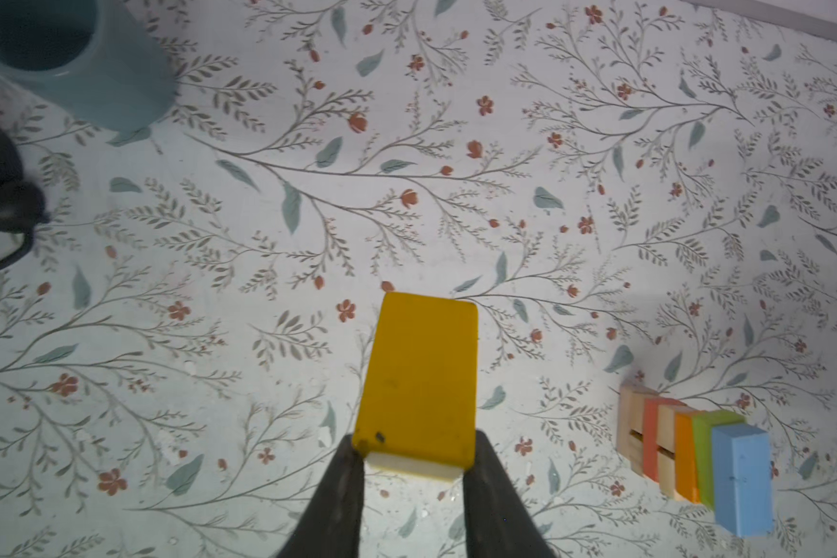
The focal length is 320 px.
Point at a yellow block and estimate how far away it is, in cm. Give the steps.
Location: (416, 415)
Edges: (367, 375), (475, 393)
Span in pixels = √((475 - 367)² + (393 - 375)²) = 109 px
Actual span ≈ 2.9 cm
Distance from the camera = focal length × actual span / span in pixels = 320 × 2.9 / 109 = 8.5 cm
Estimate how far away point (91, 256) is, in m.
0.245
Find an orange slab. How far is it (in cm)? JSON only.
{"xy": [685, 458], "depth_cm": 24.3}
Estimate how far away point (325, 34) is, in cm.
27.7
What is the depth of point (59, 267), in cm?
24.2
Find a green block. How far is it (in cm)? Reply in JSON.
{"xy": [704, 421], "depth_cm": 23.4}
